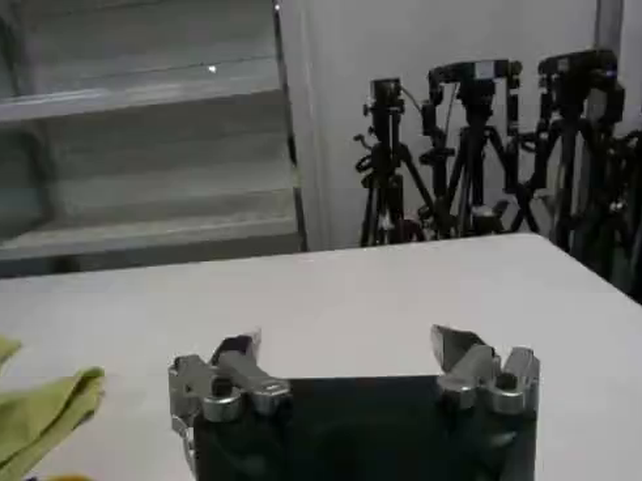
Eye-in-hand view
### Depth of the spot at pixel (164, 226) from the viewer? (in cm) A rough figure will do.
124 cm

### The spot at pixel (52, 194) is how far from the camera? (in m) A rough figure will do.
1.54 m

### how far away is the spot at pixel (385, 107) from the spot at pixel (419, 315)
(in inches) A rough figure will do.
31 in

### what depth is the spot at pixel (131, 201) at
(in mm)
1550 mm

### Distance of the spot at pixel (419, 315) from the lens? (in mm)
467 mm

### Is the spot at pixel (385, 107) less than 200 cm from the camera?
Yes

